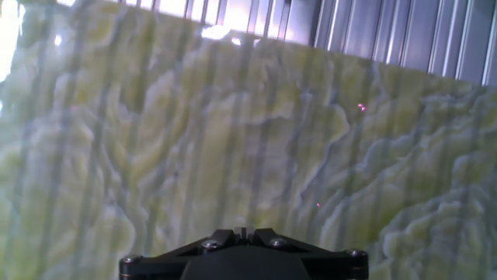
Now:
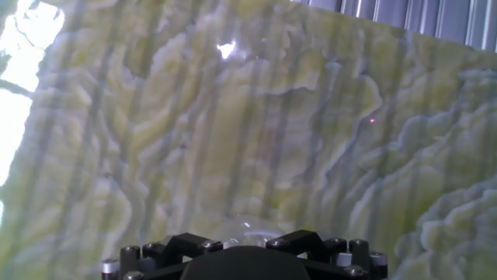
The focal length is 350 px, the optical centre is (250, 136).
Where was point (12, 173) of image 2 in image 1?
[32, 202]
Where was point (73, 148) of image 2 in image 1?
[80, 178]
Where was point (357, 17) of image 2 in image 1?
[328, 50]
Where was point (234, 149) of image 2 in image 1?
[220, 174]
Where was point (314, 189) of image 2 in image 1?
[290, 206]
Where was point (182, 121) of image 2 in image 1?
[174, 151]
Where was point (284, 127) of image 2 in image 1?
[263, 153]
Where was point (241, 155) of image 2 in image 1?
[226, 179]
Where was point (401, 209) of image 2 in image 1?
[365, 221]
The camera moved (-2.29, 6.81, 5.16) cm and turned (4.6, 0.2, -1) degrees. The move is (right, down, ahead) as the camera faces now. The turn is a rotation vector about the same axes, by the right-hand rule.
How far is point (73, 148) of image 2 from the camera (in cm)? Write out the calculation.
In image 1: (80, 178)
Lens distortion: small
Corrected for the turn = (80, 178) rotated by (-4.6, -0.2, 1) degrees = (75, 204)
Disparity in y = 204 − 148 = 56 px
Pixels from centre = 204 − 136 = 68 px
Depth = (focal length × move down − pixels from centre × move ahead) ÷ disparity = (350 × 6.81 − 68 × 5.16) ÷ 56 = (2383.5 − 350.88) ÷ 56 = 2032.62 ÷ 56 = 36.3 cm
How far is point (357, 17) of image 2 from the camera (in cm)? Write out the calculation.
In image 1: (328, 50)
Lens distortion: small
Corrected for the turn = (328, 50) rotated by (-4.6, -0.2, 1) degrees = (327, 81)
Disparity in y = 81 − 17 = 64 px
Pixels from centre = 81 − 136 = -55 px
Depth = (focal length × move down − pixels from centre × move ahead) ÷ disparity = (350 × 6.81 − (-55) × 5.16) ÷ 64 = (2383.5 − (-283.8)) ÷ 64 = 2667.3 ÷ 64 = 41.7 cm
